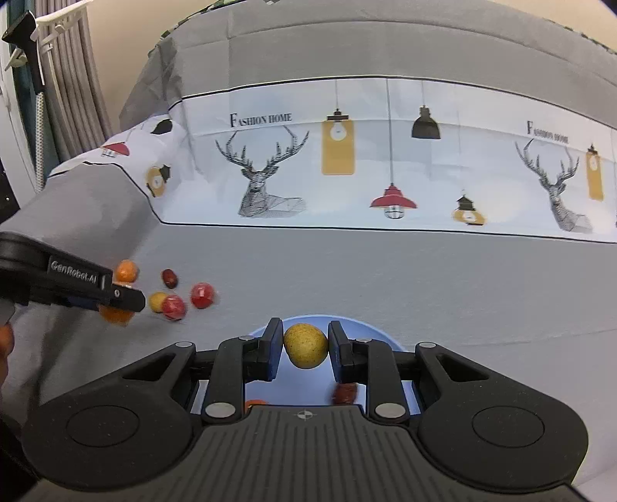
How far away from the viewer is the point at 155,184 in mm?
480

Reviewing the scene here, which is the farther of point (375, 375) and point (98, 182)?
point (98, 182)

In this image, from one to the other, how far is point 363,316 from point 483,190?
1.156ft

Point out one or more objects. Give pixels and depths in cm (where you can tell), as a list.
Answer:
- grey cloth [424, 286]: 34.0 cm
- small orange fruit [255, 402]
- dark red fruit [345, 392]: 23.0 cm
- blue bowl [380, 335]
- yellow speckled fruit [305, 345]: 12.7 cm

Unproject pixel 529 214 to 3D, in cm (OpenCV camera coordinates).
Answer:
(42.0, -8.2, 41.8)

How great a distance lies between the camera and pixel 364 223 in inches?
17.87

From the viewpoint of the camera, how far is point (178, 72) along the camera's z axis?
1.587 feet

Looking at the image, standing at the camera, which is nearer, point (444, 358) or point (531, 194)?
point (444, 358)

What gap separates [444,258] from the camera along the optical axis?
37.4 cm

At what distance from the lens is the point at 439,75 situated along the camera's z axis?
1.387ft

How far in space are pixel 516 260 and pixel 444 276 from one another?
13.4cm

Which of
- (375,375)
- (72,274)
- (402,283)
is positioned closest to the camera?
(375,375)

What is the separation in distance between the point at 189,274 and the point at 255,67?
0.420m

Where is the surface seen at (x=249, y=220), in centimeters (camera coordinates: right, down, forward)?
(-9.8, -6.6, 49.1)

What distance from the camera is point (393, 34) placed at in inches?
16.05

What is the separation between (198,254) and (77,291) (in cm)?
31.5

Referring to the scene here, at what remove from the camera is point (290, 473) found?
40mm

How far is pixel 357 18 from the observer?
0.405 m
